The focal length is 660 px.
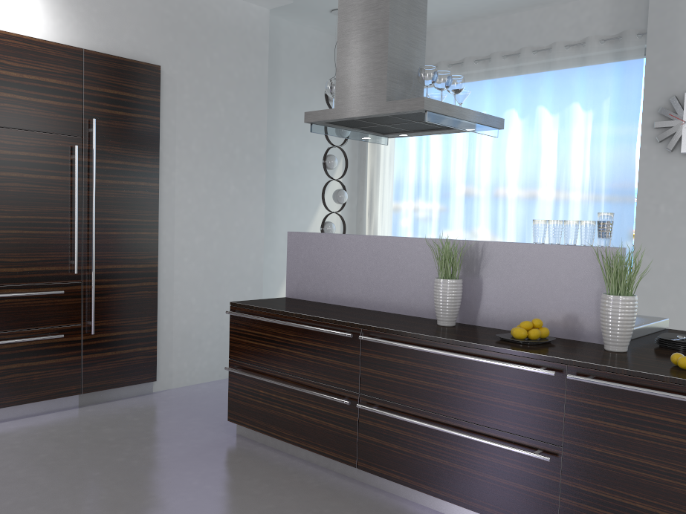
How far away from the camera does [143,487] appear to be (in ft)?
10.9

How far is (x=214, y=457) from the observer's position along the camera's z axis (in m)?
3.77

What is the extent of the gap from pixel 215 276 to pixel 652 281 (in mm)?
3699

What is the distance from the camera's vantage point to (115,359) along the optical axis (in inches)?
190

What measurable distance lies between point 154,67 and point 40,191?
127cm

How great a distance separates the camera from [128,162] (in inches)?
189

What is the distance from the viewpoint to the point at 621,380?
8.21 feet

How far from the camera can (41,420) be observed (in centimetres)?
436

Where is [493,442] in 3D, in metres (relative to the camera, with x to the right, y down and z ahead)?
(0.65, 0.80, 2.83)

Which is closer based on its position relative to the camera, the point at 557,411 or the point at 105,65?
the point at 557,411

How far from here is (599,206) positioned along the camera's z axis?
600 centimetres

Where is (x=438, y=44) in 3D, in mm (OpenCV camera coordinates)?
(1036, -2317, 7215)

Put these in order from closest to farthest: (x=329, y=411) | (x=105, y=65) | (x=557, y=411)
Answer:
(x=557, y=411) → (x=329, y=411) → (x=105, y=65)

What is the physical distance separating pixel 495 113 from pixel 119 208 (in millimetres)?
3815

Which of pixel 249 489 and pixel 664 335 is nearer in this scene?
pixel 664 335

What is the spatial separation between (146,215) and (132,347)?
3.26 feet

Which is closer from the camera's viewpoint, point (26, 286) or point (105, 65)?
point (26, 286)

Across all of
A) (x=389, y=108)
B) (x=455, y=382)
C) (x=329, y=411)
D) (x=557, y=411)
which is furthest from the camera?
(x=389, y=108)

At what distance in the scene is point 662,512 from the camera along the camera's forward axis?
241cm

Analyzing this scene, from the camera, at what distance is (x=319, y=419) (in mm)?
3608

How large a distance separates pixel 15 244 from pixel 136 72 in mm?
1508

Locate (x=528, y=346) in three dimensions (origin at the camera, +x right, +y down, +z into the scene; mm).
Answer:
(821, 396, 2903)

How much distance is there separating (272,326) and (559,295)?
1628 millimetres
